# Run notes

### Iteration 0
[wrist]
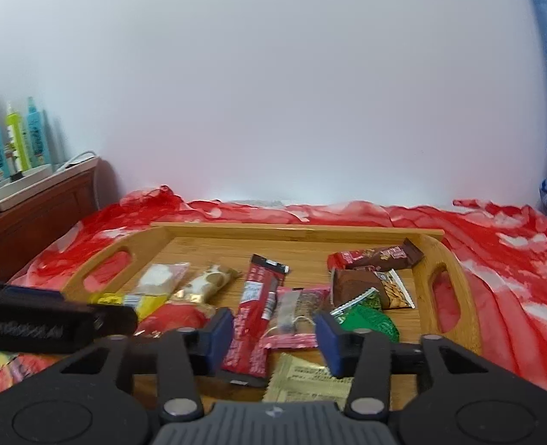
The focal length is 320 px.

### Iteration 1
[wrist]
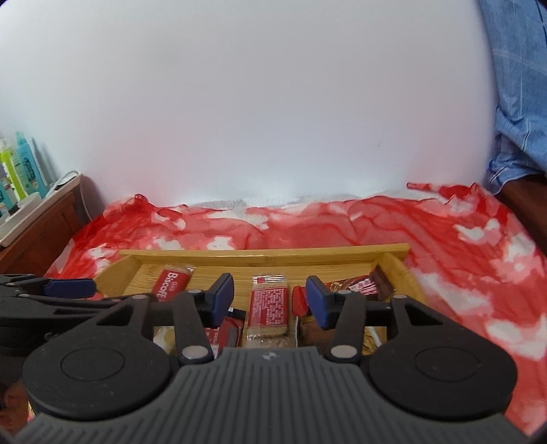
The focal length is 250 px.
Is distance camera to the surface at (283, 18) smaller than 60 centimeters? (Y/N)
Y.
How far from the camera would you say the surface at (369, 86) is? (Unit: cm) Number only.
36.7
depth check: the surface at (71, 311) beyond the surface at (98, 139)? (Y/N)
N.
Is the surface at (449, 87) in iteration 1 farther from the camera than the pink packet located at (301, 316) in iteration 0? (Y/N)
Y.
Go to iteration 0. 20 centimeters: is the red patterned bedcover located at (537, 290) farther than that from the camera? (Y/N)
Y.
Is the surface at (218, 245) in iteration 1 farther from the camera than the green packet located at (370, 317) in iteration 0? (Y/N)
Y.
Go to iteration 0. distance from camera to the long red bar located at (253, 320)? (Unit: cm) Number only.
23.1
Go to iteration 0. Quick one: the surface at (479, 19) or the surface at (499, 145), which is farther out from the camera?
surface at (499, 145)
